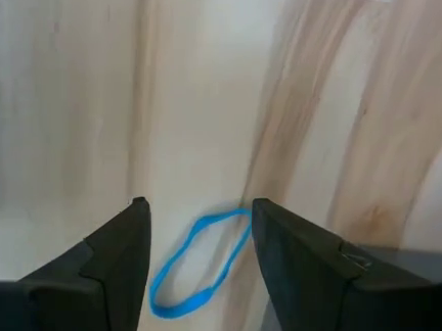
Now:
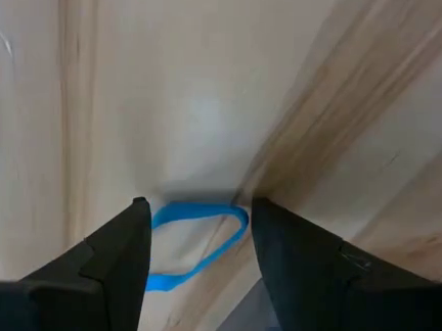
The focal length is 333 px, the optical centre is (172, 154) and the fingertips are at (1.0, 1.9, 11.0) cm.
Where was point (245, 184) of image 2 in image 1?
[246, 189]
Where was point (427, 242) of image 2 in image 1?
[374, 211]
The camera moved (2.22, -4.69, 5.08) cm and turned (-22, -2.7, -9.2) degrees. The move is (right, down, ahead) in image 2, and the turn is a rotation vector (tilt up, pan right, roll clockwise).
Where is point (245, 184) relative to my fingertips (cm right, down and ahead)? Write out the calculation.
Match in image 1: (246, 189)
Lens distortion: small
Corrected for the turn = (246, 189) rotated by (22, 2.7, 9.2) degrees = (269, 72)
Parallax in y = 72 − 184 = -112 px
Pixels from centre = 72 − 154 = -82 px
Depth = (focal length × move down − pixels from centre × move ahead) / parallax = (333 × (-4.69) − (-82) × 5.08) / (-112) = (-1561.77 − (-416.56)) / (-112) = -1145.21 / (-112) = 10.2 cm
Right of the camera = (x − centre x) × depth / focal length = (245 − 172) × 10.2 / 333 = 2.2 cm
Down from the camera = (y − centre y) × depth / focal length = (184 − 154) × 10.2 / 333 = 0.9 cm
From the fingertips = (right, down, depth) − fingertips = (2.2, 0.9, 10.2) − (1.0, 1.9, 11.0) = (1.2, -1.0, -0.8) cm
If I closed now, would that point be between the fingertips? maybe
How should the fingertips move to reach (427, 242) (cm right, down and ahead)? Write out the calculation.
Match in image 1: (374, 211)
Lens distortion: small
Corrected for the turn = (374, 211) rotated by (22, 2.7, 9.2) degrees = (392, 116)
Parallax in y = 116 − 242 = -126 px
Pixels from centre = 116 − 154 = -38 px
Depth = (focal length × move down − pixels from centre × move ahead) / parallax = (333 × (-4.69) − (-38) × 5.08) / (-126) = (-1561.77 − (-193.04)) / (-126) = -1368.73 / (-126) = 10.9 cm
Right of the camera ≈ 8.5 cm
Down from the camera ≈ 2.9 cm
From the fingertips = (right, down, depth) − fingertips = (8.5, 2.9, 10.9) − (1.0, 1.9, 11.0) = (7.5, 1.0, -0.1) cm
If I closed now, would that point be between the fingertips? no
